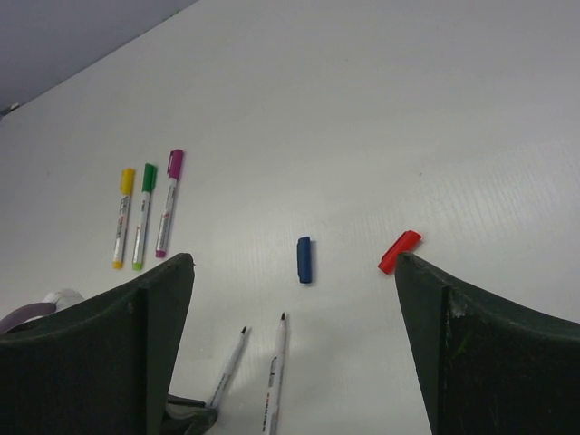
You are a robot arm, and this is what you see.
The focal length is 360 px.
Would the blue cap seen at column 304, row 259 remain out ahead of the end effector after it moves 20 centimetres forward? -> no
